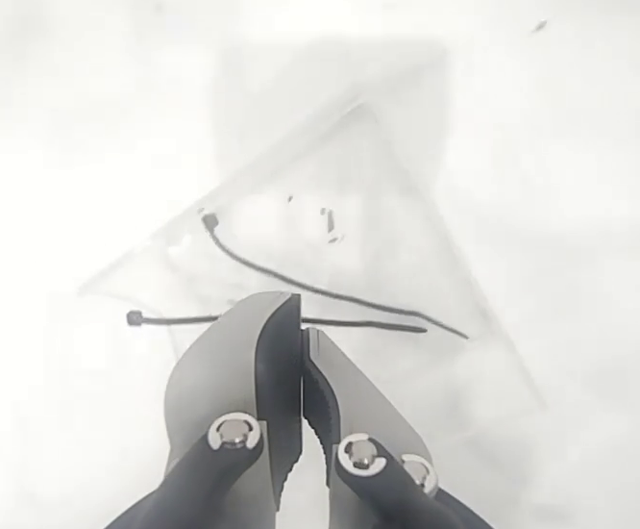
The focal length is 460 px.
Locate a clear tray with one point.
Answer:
(396,147)

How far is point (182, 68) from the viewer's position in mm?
146

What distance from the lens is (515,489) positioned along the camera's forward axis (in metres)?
0.174

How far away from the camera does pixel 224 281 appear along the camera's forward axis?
16.4cm

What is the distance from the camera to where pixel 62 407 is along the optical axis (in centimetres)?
19.0

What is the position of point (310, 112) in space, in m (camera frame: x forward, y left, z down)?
(0.145, 0.003, -0.045)

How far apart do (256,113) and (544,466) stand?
0.540ft

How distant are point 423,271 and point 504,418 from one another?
0.066m

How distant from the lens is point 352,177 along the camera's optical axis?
0.148m

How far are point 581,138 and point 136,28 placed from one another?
0.133 meters

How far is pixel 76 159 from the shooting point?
158 mm

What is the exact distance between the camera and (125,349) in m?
0.177

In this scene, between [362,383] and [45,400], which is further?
[45,400]

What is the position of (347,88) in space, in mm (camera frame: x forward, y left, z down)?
(142, -8, -50)

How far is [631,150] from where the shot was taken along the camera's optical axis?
0.137 meters

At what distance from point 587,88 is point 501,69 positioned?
2.4 centimetres

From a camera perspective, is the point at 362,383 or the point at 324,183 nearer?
the point at 362,383

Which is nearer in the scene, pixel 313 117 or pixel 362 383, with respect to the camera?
pixel 362 383
